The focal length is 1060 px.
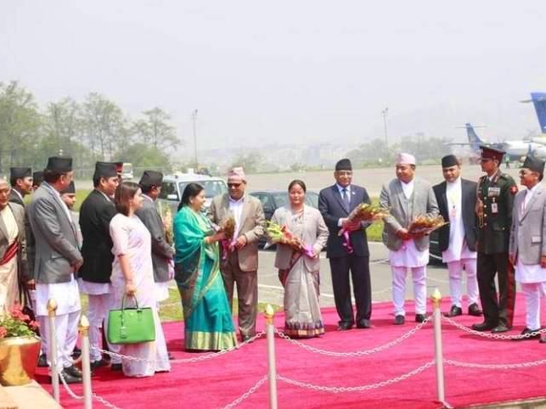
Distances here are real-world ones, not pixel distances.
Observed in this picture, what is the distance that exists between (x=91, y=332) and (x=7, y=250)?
1.09m

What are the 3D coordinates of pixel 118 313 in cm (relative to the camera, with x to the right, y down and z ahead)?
(-126, 89, 862)

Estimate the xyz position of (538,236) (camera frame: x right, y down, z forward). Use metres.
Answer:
(2.51, 0.30, 10.00)

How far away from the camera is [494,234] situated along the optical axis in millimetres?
10705

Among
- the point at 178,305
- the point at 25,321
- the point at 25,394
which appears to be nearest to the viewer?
the point at 25,394

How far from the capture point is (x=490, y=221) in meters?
10.8

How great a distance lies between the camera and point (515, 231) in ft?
33.6

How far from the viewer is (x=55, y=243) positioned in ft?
28.2

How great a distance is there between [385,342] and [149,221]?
2588 millimetres

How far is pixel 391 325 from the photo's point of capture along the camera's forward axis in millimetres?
11555

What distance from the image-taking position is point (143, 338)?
8592 mm

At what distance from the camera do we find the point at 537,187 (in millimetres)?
10133

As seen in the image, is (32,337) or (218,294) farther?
(218,294)

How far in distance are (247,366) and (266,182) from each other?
6831 cm

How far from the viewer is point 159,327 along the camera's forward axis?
909 cm

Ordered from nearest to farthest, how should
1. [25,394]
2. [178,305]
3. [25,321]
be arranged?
[25,394] < [25,321] < [178,305]

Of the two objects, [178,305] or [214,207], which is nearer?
[214,207]

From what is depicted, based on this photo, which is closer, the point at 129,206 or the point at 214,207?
the point at 129,206

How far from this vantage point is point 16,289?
32.5ft

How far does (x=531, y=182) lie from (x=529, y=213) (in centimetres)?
30

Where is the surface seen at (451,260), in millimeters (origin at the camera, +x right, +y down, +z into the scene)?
(1992, 631, 11816)

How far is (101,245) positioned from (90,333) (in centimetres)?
92

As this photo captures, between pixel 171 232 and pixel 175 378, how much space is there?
231 centimetres
